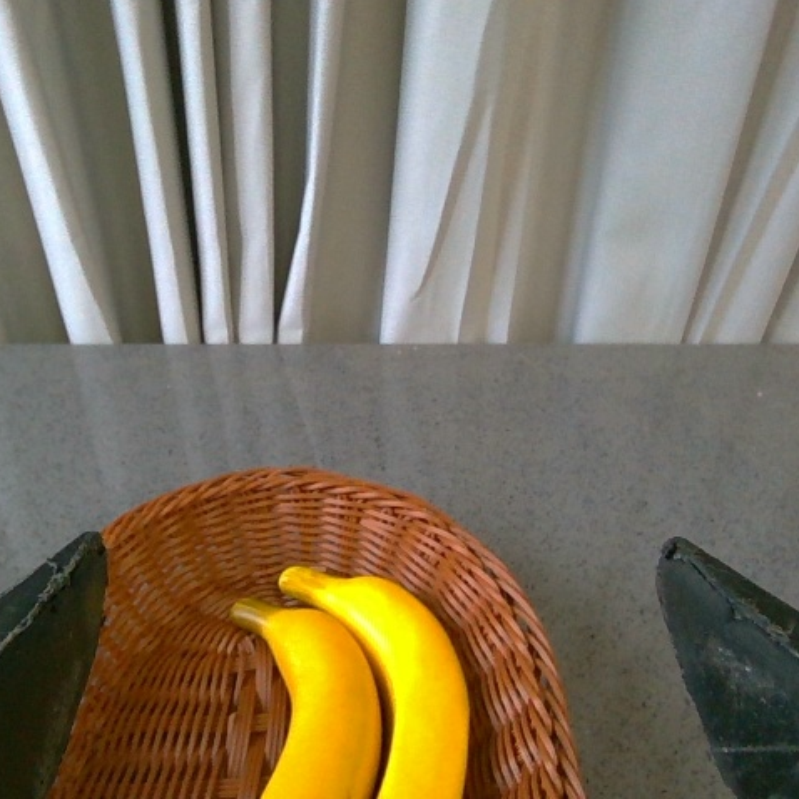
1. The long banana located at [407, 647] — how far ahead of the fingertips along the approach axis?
Roughly 12.1 centimetres.
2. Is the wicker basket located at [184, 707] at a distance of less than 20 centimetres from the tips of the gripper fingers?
No.
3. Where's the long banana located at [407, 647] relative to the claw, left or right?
Right.
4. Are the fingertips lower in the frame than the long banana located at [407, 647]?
No.
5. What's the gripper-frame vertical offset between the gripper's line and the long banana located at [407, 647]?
Down: 16.6 centimetres.
